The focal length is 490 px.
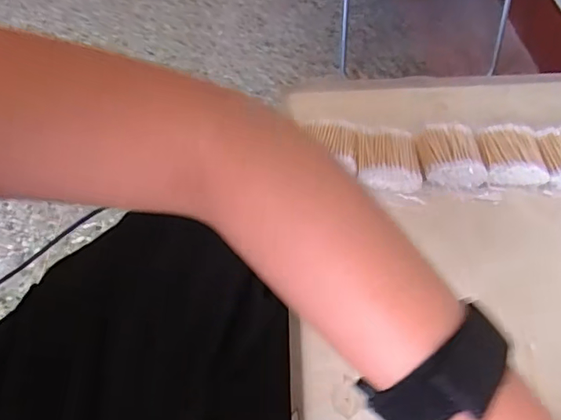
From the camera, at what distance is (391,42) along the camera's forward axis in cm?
149.0

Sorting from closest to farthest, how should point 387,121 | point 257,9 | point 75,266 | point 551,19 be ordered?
point 75,266 < point 387,121 < point 551,19 < point 257,9

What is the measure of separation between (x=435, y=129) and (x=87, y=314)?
15.68 inches

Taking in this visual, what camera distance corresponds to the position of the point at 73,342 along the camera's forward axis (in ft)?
1.432

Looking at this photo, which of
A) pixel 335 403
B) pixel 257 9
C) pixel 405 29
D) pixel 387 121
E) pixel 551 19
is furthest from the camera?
pixel 257 9

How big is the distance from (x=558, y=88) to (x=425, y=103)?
16.3 centimetres

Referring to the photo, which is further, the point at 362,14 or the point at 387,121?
the point at 362,14

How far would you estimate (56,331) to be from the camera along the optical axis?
0.434 metres

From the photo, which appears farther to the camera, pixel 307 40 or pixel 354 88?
pixel 307 40

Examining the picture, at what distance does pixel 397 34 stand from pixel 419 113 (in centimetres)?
96.5

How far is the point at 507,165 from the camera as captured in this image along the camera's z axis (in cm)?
48.5

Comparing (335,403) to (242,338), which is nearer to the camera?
(335,403)

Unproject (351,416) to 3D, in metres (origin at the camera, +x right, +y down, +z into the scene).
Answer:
(0.054, 0.155, 0.365)

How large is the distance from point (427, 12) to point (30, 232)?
114.3 cm

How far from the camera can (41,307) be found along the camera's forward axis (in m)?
0.430

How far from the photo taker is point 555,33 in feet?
4.049

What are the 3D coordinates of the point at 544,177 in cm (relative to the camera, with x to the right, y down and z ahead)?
(26.6, -3.3, 48.9)

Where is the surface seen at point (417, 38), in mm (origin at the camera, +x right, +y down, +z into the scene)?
(406, -510, 1437)

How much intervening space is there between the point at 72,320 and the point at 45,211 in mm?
681

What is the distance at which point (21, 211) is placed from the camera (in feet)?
3.399

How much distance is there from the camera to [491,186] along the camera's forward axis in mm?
493

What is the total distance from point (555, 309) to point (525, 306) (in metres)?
0.025

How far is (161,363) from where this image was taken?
43.8 centimetres
